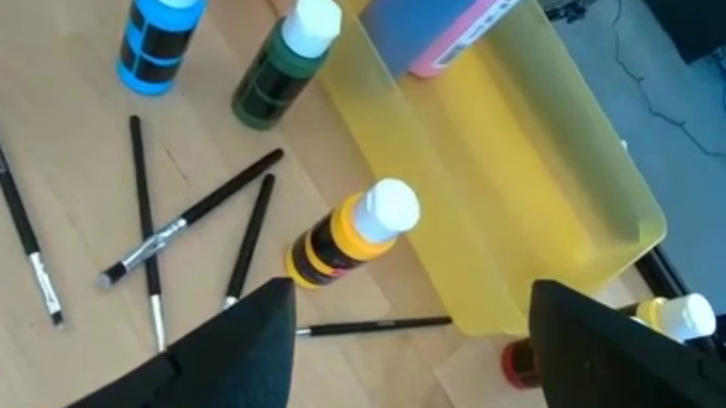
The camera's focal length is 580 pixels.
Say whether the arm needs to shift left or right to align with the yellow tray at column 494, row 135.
Confirmed: right.

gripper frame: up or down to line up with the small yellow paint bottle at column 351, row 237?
Move down.

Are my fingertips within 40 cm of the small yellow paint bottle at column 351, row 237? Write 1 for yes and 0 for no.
1

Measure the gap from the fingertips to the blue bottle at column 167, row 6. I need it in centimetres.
approx 23 cm

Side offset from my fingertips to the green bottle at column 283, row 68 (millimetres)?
Estimate: 56 mm to the left.

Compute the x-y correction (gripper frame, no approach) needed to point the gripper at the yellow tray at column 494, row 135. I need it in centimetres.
It's 9 cm to the right and 6 cm down in the gripper's frame.

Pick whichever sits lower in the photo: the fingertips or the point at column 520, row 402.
In the photo, the point at column 520, row 402 appears lower than the fingertips.

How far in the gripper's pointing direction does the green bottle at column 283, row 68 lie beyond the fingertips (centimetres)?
Around 23 cm to go.

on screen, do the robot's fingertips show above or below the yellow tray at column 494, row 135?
In the picture, the robot's fingertips are below the yellow tray at column 494, row 135.

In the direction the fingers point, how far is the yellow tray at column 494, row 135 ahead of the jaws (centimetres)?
Close to 37 cm.

